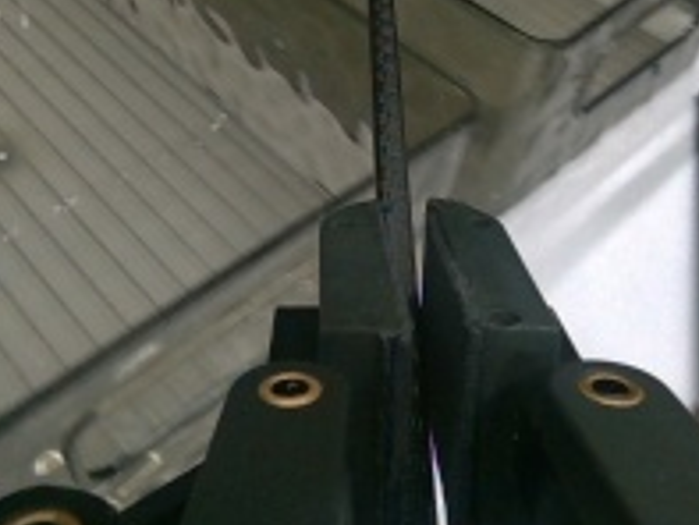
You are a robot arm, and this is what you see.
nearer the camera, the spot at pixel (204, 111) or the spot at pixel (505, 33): the spot at pixel (505, 33)
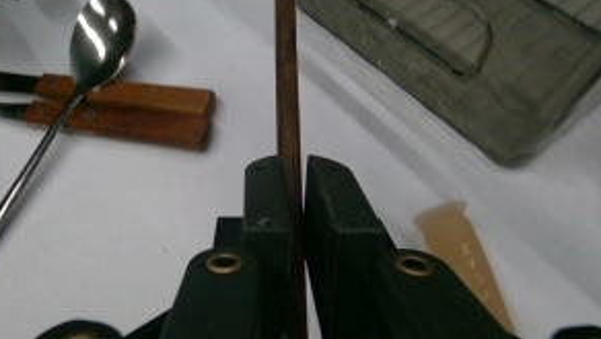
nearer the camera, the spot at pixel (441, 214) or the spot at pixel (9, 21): the spot at pixel (441, 214)
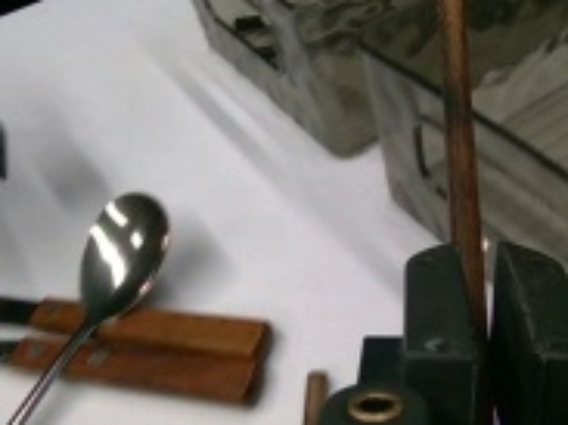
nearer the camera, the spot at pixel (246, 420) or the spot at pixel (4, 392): the spot at pixel (246, 420)
